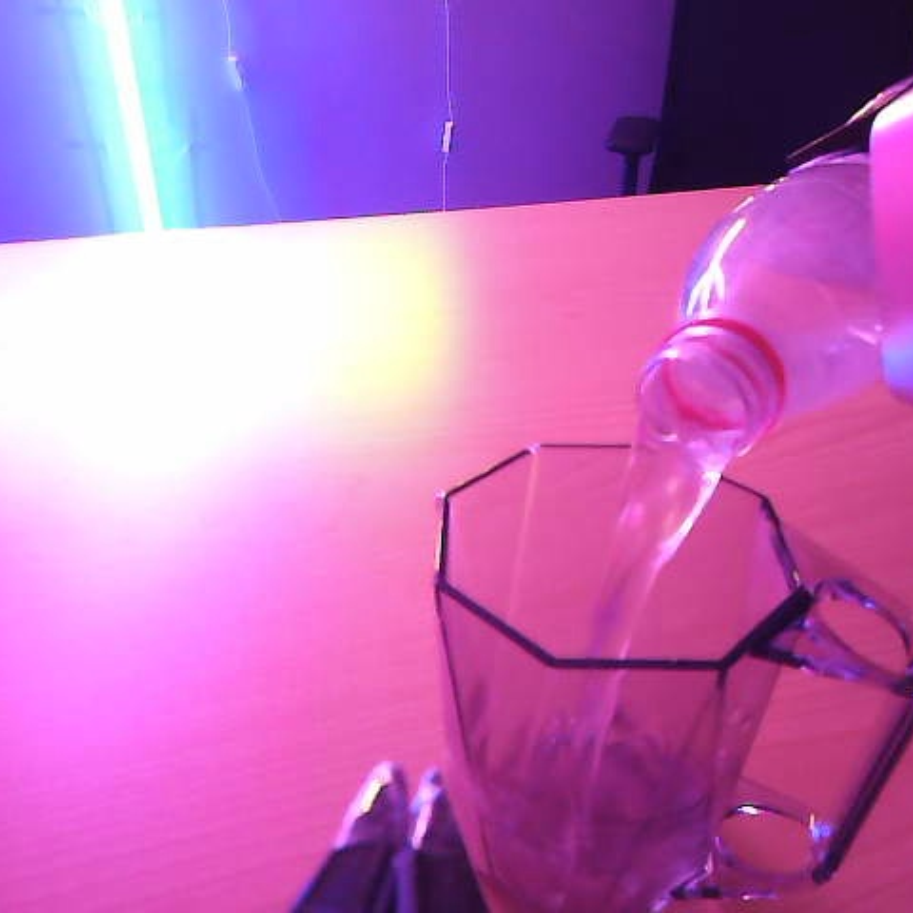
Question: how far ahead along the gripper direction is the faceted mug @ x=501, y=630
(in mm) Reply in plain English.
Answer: That'd be 62 mm.

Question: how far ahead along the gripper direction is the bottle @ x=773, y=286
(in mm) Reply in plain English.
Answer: That'd be 143 mm.

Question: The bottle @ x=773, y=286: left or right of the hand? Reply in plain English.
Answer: right

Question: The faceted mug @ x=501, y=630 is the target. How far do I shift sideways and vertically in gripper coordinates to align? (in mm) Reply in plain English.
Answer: Go 10 mm right and 28 mm down.

